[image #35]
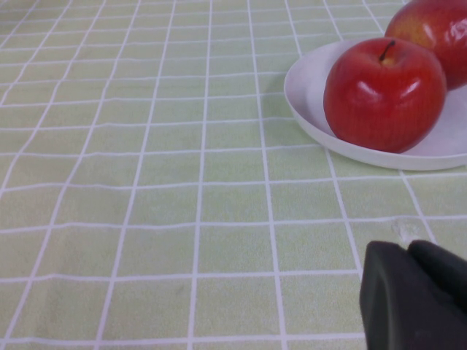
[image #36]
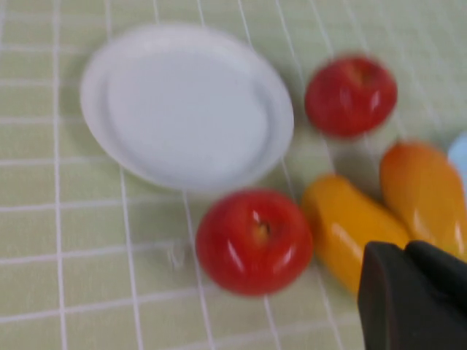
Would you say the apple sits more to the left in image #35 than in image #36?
no
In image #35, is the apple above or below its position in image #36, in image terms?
above
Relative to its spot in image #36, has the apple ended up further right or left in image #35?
right
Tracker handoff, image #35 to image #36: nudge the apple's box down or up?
down
